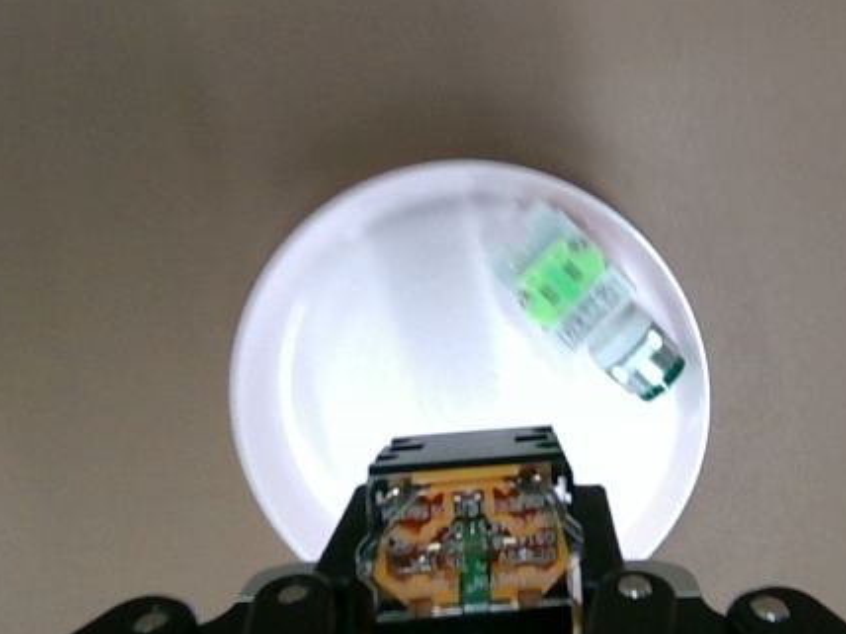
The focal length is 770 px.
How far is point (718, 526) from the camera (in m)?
0.314
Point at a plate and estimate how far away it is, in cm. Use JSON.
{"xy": [382, 332], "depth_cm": 30.6}
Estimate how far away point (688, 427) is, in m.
0.298
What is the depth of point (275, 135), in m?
0.304
